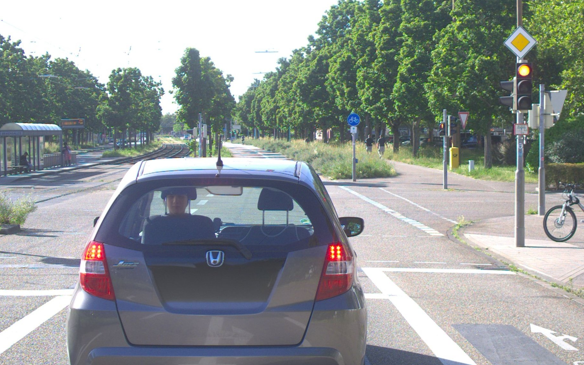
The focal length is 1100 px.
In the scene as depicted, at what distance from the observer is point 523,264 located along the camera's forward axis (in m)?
16.2

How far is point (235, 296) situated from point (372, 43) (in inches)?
2915

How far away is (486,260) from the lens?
17262 millimetres

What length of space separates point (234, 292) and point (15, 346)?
3.70 meters

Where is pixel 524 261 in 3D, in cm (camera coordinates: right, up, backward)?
(360, -122, -1706)

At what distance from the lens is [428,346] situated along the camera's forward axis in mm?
9043

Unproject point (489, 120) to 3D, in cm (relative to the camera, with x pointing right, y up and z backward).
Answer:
(973, 304, -5415)

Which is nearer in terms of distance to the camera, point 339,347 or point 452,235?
point 339,347

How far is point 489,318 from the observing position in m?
10.9

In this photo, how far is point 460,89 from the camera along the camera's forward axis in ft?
181

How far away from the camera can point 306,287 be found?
18.9 ft

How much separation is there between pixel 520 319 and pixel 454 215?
17.6 m

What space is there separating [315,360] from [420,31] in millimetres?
60802

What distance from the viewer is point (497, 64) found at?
5149 cm

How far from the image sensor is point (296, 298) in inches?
224

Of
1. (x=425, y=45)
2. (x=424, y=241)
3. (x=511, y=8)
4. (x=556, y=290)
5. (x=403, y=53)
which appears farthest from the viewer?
(x=403, y=53)

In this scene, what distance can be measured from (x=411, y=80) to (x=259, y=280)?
61.4 m

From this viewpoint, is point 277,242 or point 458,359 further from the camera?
point 458,359

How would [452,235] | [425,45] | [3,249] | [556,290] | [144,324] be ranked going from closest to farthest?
[144,324]
[556,290]
[3,249]
[452,235]
[425,45]

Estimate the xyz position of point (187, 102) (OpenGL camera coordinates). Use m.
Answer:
(-6.47, 4.91, -67.60)

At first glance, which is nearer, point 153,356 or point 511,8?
point 153,356

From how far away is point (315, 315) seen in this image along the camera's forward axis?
570 centimetres

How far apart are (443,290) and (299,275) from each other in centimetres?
747
